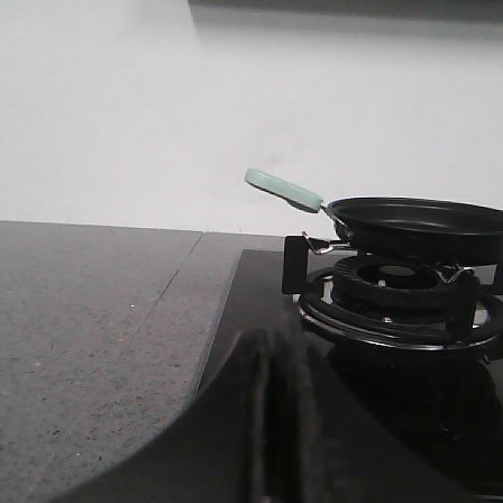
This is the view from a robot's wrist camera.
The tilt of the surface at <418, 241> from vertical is 15°.
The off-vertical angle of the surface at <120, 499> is 74°.
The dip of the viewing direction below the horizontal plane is 15°.
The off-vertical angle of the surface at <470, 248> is 15°.
